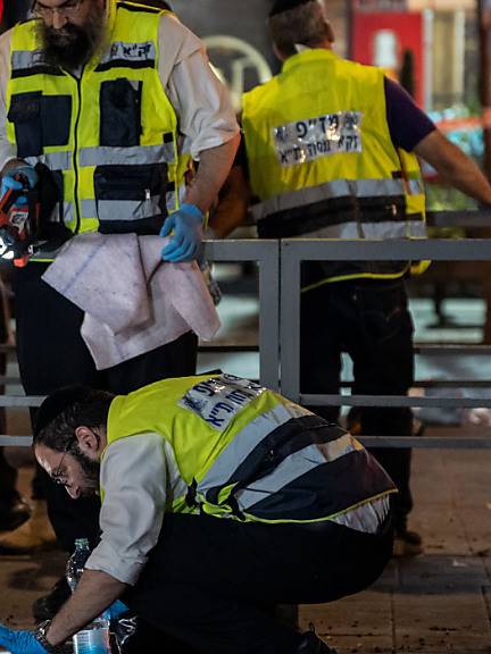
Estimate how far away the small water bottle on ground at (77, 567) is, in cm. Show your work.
Edges: (87, 538), (67, 585)
True span ≈ 14.2 cm
Apparent span = sqrt((87 - 67)^2 + (585 - 538)^2) = 51 px
Focal length ≈ 3250 px
Distance = focal length * true span / apparent span = 3250 * 14.2 / 51 = 904.9 cm
